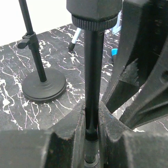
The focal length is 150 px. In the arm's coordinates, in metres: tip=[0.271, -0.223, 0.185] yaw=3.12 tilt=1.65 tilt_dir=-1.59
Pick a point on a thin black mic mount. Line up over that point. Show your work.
Thin black mic mount: at (93, 70)
Where the gripper would land: (88, 161)
Gap right in the image ≈ -0.001 m
Gap up in the image ≈ -0.027 m, after correcting for the viewing angle (in raw pixels, the point is above the landing spot)
Image right, in the arm's axes = (cos(yaw), sin(yaw)) = (cos(3.12), sin(3.12)) = (-1.000, 0.022)
Image up, in the arm's axes = (-sin(yaw), cos(yaw)) = (-0.022, -1.000)
Move = gap right × image right + gap up × image up = -0.001 × (-1.000, 0.022) + (-0.027) × (-0.022, -1.000) = (0.002, 0.027) m
New position = tip + move = (0.271, -0.223) + (0.002, 0.027) = (0.273, -0.196) m
Length of the move = √(0.002² + 0.027²) = 0.027 m
Already lined up (within 0.02 m)? 0.027 ≥ 0.02, so no
